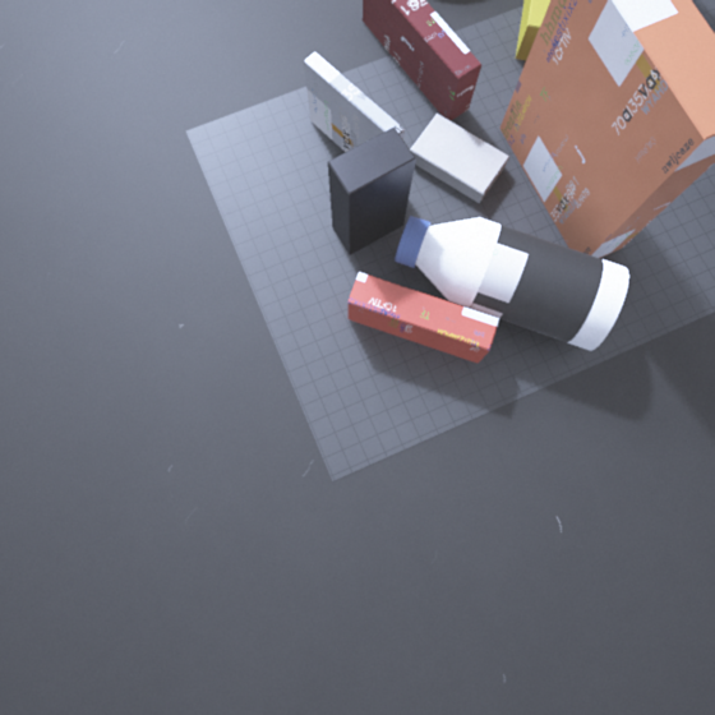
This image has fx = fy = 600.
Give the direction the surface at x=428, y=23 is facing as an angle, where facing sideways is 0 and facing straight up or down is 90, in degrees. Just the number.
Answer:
90
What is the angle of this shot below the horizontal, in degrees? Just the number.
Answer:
77
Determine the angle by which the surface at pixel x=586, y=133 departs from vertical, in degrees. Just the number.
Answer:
0
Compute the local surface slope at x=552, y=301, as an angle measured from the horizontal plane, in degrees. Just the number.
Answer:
38
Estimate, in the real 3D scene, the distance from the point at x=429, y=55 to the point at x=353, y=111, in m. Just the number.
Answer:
0.07
